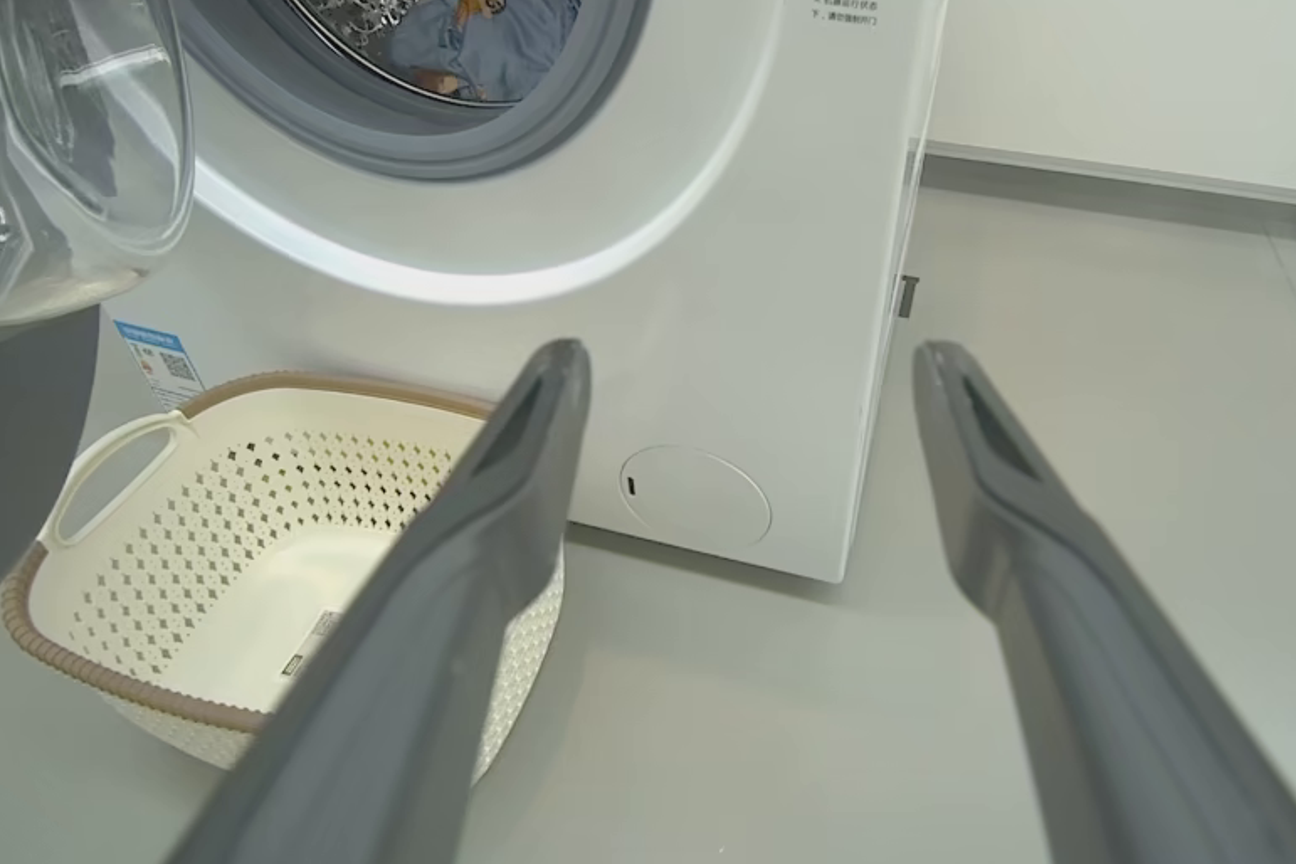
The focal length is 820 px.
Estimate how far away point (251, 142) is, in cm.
50.9
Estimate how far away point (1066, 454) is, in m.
0.723
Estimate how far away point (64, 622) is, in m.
0.460
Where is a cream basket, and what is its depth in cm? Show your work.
Position in the image: (177, 604)
Opposite edges: (98, 689), (328, 379)
Span in the image = sqrt((328 - 98)^2 + (689 - 379)^2) = 386 px
Actual span: about 23.8 cm
Depth = focal length * actual span / span in the image = 820 * 23.8 / 386 = 50.6 cm
